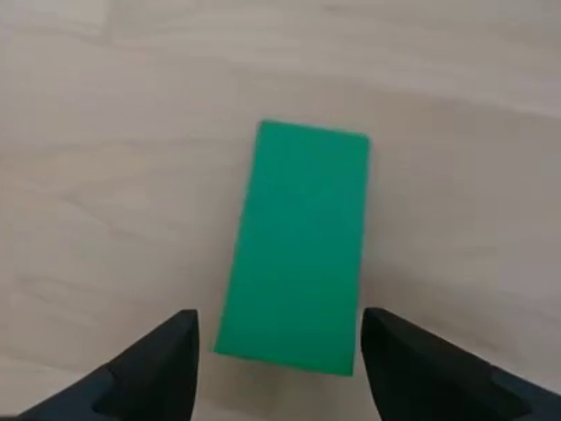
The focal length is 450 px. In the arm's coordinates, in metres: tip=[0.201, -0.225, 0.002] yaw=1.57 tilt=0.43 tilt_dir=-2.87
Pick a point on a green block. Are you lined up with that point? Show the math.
Green block: at (296, 246)
Where the gripper would land: (276, 326)
Gap right in the image ≈ 0.005 m
Gap up in the image ≈ 0.019 m
Image right, in the arm's axes = (cos(yaw), sin(yaw)) = (cos(1.57), sin(1.57)) = (0.001, 1.000)
Image up, in the arm's axes = (-sin(yaw), cos(yaw)) = (-1.000, 0.001)
Move = gap right × image right + gap up × image up = 0.005 × (0.001, 1.000) + 0.019 × (-1.000, 0.001) = (-0.019, 0.005) m
Goal = tip + move = (0.201, -0.225) + (-0.019, 0.005) = (0.182, -0.220) m
Distance to move = √((-0.019)² + 0.005²) = 0.01965 m
Lined up (within 0.02 m)? 0.01965 < 0.02, so yes
